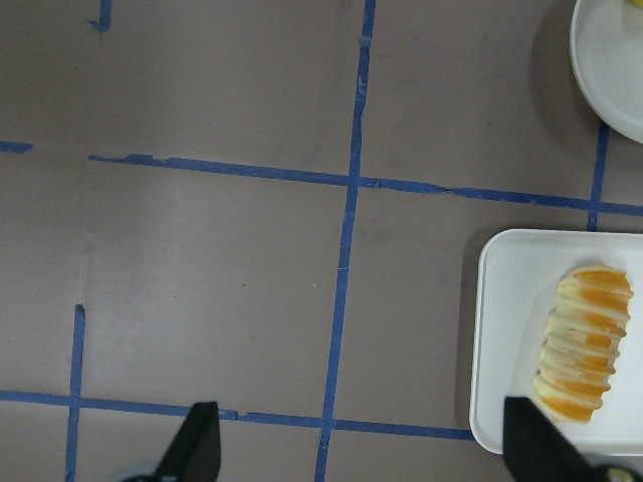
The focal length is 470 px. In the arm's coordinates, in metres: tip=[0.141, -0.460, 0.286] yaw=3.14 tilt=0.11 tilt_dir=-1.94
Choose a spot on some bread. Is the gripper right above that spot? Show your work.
Bread: pixel (588, 320)
Spot straight below the gripper: (327, 301)
Error right in the image ≈ 0.236 m
Error up in the image ≈ -0.019 m
Image right, in the arm's axes = (cos(yaw), sin(yaw)) = (cos(3.14), sin(3.14)) = (-1.000, 0.002)
Image up, in the arm's axes = (-sin(yaw), cos(yaw)) = (-0.002, -1.000)
Move = error right × image right + error up × image up = 0.236 × (-1.000, 0.002) + (-0.019) × (-0.002, -1.000) = (-0.236, 0.019) m
Target = tip + move = (0.141, -0.460) + (-0.236, 0.019) = (-0.095, -0.441) m
Distance to move = √((-0.236)² + 0.019²) = 0.237 m
Lined up (within 0.02 m)? 0.237 ≥ 0.02, so no
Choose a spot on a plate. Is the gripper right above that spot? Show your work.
Plate: pixel (525, 263)
Spot straight below the gripper: (327, 301)
Error right in the image ≈ 0.196 m
Error up in the image ≈ 0.032 m
Image right, in the arm's axes = (cos(yaw), sin(yaw)) = (cos(3.14), sin(3.14)) = (-1.000, 0.002)
Image up, in the arm's axes = (-sin(yaw), cos(yaw)) = (-0.002, -1.000)
Move = error right × image right + error up × image up = 0.196 × (-1.000, 0.002) + 0.032 × (-0.002, -1.000) = (-0.196, -0.032) m
Target = tip + move = (0.141, -0.460) + (-0.196, -0.032) = (-0.055, -0.492) m
Distance to move = √((-0.196)² + (-0.032)²) = 0.199 m
Lined up (within 0.02 m)? 0.199 ≥ 0.02, so no
